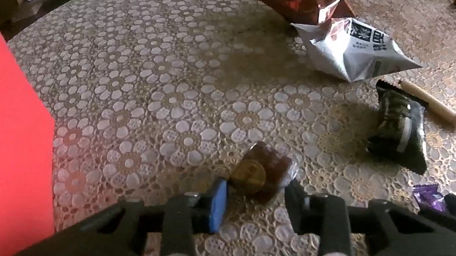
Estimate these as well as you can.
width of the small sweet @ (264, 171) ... 2.9 cm
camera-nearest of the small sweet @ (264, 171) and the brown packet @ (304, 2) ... the small sweet
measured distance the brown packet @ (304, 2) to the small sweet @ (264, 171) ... 19.5 cm
